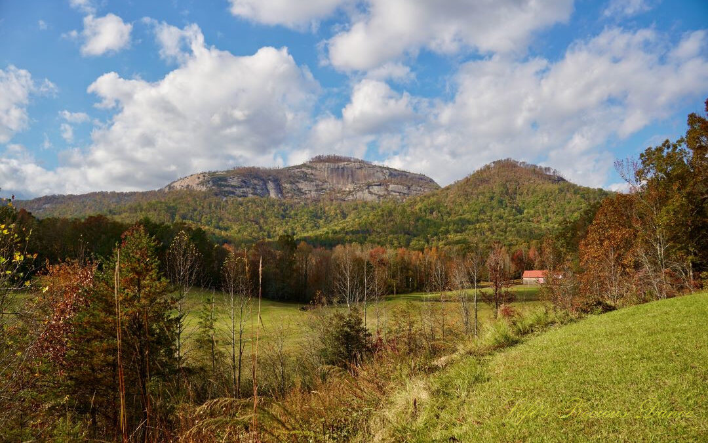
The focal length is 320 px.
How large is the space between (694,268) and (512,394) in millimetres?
26906

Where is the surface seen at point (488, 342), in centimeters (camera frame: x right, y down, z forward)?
(404, 366, 980)

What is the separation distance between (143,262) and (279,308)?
40.9 m

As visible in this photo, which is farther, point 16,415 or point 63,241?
point 63,241

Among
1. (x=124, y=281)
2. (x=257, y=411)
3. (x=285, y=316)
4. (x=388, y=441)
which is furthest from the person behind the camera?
(x=285, y=316)

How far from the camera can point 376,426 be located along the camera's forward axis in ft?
16.8

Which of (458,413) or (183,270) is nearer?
(458,413)

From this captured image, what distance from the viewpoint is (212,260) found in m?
60.4

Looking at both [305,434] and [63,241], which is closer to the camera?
[305,434]

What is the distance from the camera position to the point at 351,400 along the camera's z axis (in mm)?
6320

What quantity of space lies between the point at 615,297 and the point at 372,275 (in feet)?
117

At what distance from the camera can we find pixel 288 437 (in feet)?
14.9

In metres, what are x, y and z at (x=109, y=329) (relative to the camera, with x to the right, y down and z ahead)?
(-9.29, 4.10, 12.33)

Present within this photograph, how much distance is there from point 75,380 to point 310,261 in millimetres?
59099

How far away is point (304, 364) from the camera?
21.1 metres

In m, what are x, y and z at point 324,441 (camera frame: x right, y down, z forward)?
(-0.43, 3.18, 4.71)

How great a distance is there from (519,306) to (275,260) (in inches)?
1772

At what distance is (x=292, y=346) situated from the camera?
30172 millimetres

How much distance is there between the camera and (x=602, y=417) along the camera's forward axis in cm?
400

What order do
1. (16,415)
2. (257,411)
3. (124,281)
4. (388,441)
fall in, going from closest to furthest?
1. (257,411)
2. (388,441)
3. (16,415)
4. (124,281)

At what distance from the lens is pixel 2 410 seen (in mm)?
7246

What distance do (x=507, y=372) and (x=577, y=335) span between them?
12.1 feet

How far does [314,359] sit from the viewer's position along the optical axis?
20.0 m
